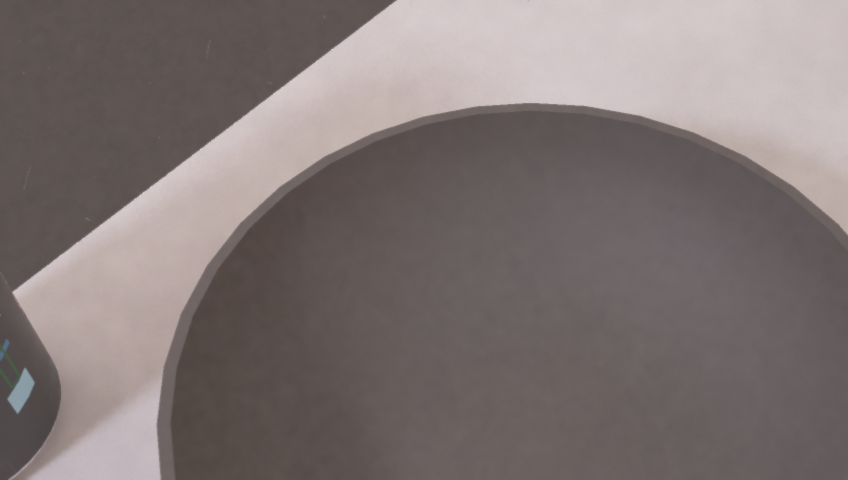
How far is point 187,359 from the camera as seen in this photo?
243 millimetres

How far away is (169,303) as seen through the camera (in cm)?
30.8

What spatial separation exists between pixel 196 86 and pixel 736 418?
1255 millimetres

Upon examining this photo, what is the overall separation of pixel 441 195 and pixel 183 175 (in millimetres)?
93

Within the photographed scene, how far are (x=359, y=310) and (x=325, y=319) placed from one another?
1.0 centimetres

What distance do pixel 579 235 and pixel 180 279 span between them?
0.382 ft

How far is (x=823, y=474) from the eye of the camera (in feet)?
0.804

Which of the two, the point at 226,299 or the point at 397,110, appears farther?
the point at 397,110

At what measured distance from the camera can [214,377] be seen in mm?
253

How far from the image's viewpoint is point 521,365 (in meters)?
0.285

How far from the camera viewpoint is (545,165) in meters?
0.292

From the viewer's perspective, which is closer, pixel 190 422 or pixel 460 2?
pixel 190 422

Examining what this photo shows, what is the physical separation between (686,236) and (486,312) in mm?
58

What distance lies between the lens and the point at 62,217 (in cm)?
130.0

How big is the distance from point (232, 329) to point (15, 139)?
1.236 metres

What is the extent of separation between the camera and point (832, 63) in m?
0.357

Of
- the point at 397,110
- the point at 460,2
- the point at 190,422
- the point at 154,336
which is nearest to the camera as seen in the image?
the point at 190,422

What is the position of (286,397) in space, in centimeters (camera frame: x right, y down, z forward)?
(-3.5, 4.0, 26.8)

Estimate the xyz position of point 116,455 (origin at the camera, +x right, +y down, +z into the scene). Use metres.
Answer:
(-0.080, 0.056, 0.278)

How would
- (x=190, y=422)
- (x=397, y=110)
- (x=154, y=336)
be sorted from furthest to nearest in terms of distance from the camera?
1. (x=397, y=110)
2. (x=154, y=336)
3. (x=190, y=422)

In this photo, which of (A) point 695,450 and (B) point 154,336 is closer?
(A) point 695,450

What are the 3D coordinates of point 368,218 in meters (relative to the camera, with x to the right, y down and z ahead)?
(-0.015, -0.006, 0.288)

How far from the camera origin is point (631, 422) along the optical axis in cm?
27.3
